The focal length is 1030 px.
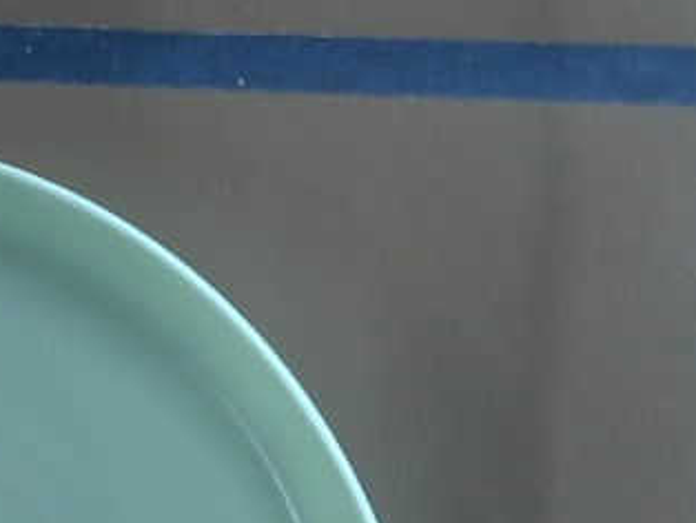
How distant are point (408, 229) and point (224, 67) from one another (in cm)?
4.1

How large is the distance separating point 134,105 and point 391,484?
0.251 feet

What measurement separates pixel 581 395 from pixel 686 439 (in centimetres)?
1.8

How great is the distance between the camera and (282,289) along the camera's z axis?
0.567 feet

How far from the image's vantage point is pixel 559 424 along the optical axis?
17.4 centimetres

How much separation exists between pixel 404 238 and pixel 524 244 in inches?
0.77

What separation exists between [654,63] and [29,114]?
0.106 metres

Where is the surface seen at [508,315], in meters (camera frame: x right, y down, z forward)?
(0.026, 0.009, 0.174)

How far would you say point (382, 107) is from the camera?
0.569 ft

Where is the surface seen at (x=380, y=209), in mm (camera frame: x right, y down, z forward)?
(5, -9, 173)

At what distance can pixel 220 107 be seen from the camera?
173 mm

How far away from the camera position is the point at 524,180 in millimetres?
174

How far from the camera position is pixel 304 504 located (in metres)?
0.164

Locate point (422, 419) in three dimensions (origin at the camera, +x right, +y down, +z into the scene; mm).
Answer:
(12, 26, 173)

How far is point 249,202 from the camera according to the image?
0.173 meters

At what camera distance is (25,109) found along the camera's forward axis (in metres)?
0.172

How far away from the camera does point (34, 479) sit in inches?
6.54

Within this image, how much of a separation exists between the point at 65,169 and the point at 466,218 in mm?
68
